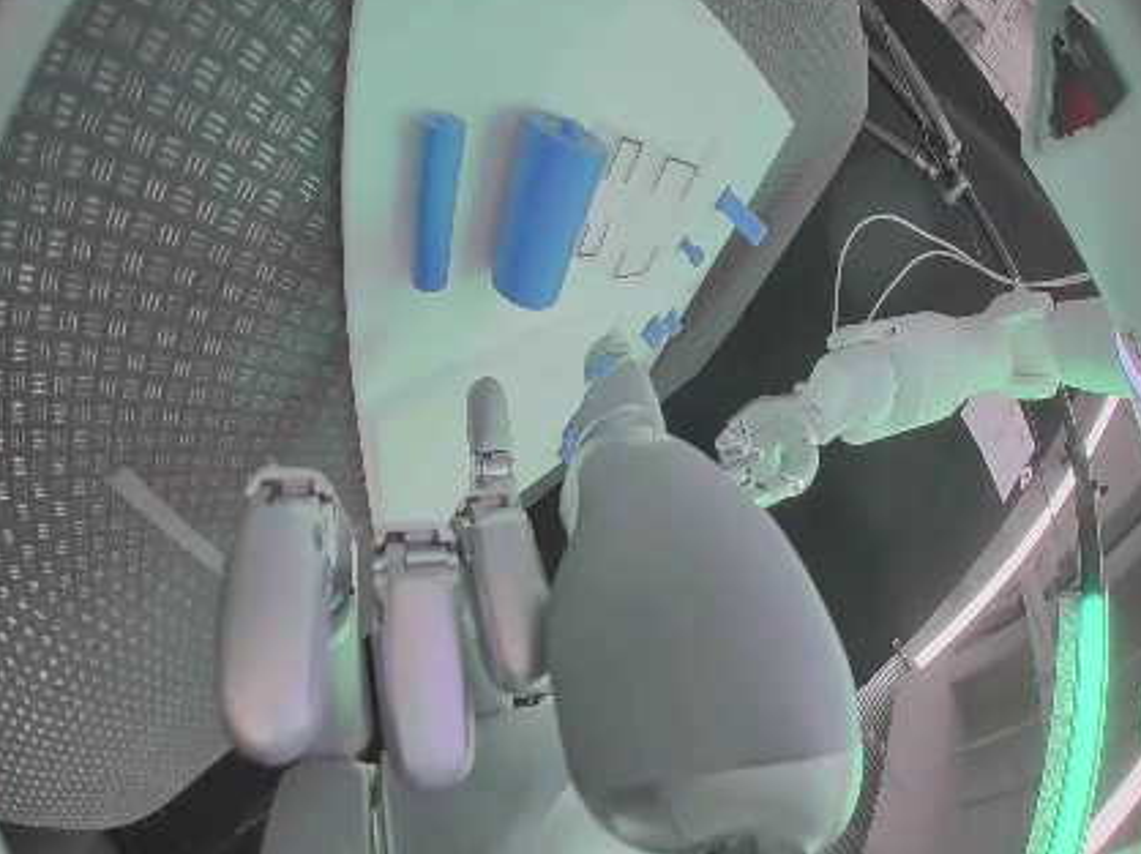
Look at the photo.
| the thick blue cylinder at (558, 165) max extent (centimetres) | 6.2 |
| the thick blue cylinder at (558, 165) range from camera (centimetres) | 10.6 |
